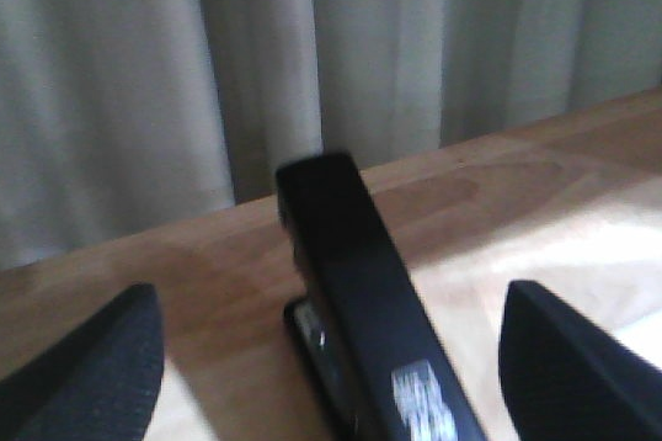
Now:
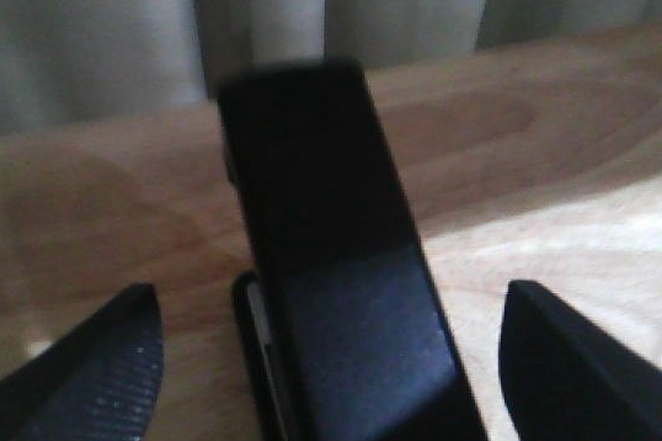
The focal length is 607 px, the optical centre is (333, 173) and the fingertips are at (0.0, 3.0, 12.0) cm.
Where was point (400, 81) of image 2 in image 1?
[381, 175]
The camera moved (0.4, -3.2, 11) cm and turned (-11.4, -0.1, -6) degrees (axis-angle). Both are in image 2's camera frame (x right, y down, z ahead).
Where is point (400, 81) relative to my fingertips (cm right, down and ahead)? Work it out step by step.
Match in image 1: (381, 175)
Lens distortion: small
Corrected for the turn = (381, 175) rotated by (11.4, 0.1, 6) degrees = (389, 58)
Shift in y = 58 - 81 = -23 px
Pixels from centre = 58 - 173 = -115 px
Depth = (focal length · move down - pixels from centre · move ahead) / shift = (607 · (-3.2) - (-115) · 11) / (-23) = (-1942.4 - (-1265)) / (-23) = -677.4 / (-23) = 29.5 cm
Right of the camera = (x - centre x) · depth / focal length = (400 - 333) · 29.5 / 607 = 3.3 cm
Down from the camera = (y - centre y) · depth / focal length = (81 - 173) · 29.5 / 607 = -4.5 cm
Offset = (right, down, depth) - fingertips = (3.3, -4.5, 29.5) - (0.0, 3.0, 12.0) = (3.3, -7.5, 17.5) cm
Between the fingers? no
